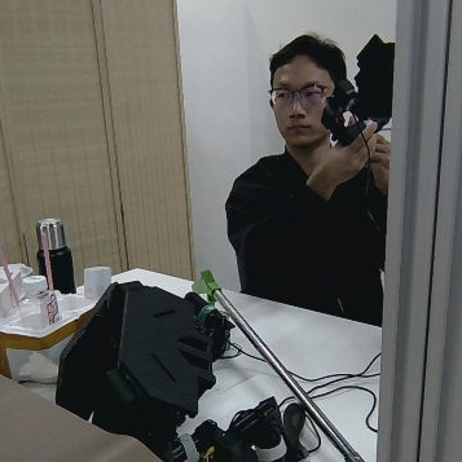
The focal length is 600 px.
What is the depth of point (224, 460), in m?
0.688
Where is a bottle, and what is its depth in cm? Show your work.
Location: (61, 263)
Opposite edges: (38, 259), (70, 254)
Size in pixels = sqrt((70 - 38)^2 + (259 - 254)^2) = 32 px
Real size: about 6.5 cm
Distance = focal length * real size / size in pixels = 600 * 6.5 / 32 = 121.9 cm
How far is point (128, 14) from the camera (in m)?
2.211
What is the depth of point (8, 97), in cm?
192.9
